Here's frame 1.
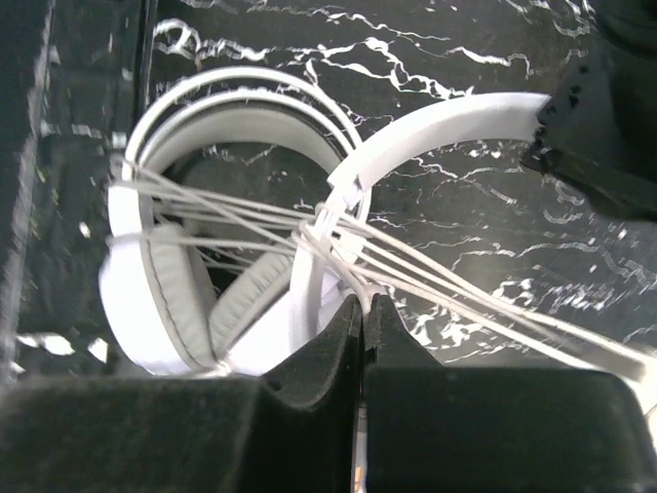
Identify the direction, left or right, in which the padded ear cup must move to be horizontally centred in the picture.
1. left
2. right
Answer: 2
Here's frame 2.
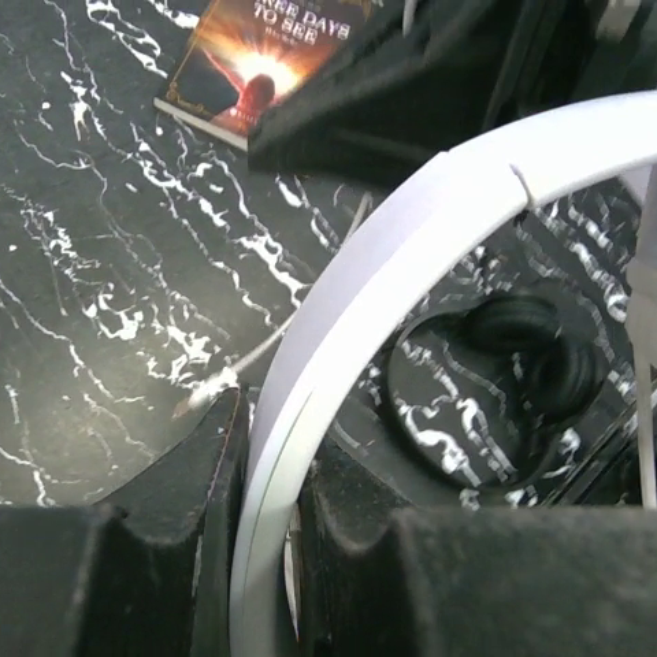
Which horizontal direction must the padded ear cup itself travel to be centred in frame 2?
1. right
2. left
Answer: 2
